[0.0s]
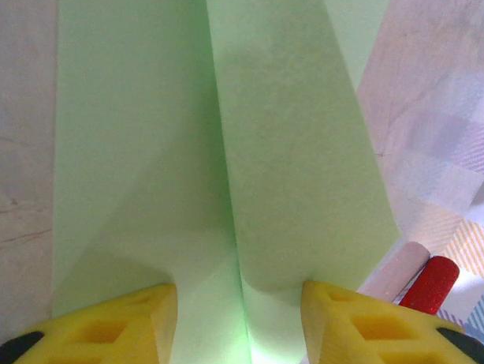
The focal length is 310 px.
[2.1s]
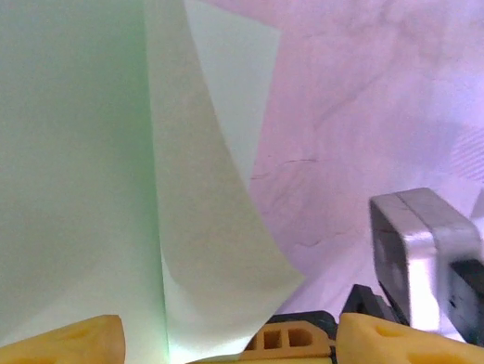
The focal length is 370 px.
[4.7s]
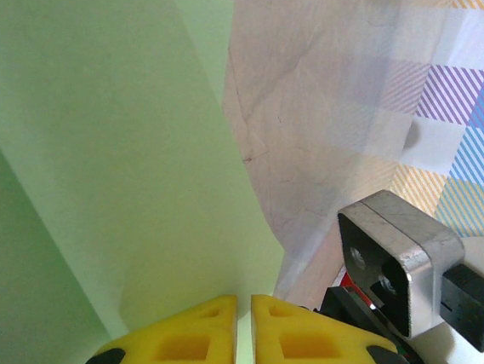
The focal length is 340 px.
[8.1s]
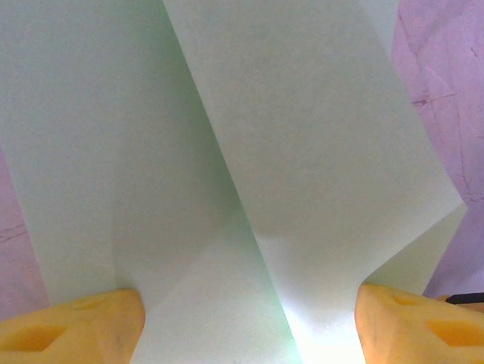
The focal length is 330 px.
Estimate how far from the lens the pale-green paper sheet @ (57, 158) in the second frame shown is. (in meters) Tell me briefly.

Estimated at 0.091 m.

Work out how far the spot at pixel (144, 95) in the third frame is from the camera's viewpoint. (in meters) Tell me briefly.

The camera is 0.075 m from the spot at pixel (144, 95) in the third frame.

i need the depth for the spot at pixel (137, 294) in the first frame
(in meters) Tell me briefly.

Roughly 0.081 m from the viewpoint.

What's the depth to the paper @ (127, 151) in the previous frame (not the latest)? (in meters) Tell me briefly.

Around 0.075 m.

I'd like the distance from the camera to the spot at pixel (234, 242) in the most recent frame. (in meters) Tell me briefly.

0.092 m, roughly.

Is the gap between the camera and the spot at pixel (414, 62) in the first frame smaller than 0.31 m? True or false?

true

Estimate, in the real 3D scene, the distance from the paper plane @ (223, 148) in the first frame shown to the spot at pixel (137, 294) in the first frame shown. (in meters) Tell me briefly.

I get 0.045 m.

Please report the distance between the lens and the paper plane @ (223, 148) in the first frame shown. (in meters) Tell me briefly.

It's about 0.083 m away.

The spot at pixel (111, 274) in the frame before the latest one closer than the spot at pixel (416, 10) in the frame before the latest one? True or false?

true

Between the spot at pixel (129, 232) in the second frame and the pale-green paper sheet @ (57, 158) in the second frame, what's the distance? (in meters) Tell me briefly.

Around 0.034 m, point to point.

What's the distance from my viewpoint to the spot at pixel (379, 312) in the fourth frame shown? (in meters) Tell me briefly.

It's roughly 0.080 m from the lens.

